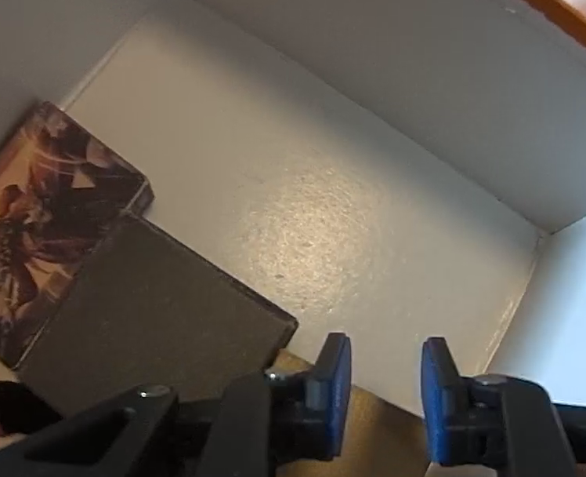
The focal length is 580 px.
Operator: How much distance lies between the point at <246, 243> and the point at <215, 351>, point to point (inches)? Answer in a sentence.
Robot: Measured point to point, the point at <246, 243> and the point at <215, 351> are 2.1 inches apart.
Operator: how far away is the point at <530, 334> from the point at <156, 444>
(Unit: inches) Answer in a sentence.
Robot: The straight-line distance between the point at <156, 444> and the point at <530, 334> is 6.6 inches.
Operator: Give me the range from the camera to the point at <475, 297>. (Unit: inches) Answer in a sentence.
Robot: The z-distance from the camera to the point at <475, 297> is 9.2 inches.
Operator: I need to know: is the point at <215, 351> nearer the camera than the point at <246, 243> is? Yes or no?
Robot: yes
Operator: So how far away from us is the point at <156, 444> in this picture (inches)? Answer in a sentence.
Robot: The point at <156, 444> has a depth from the camera of 3.1 inches.
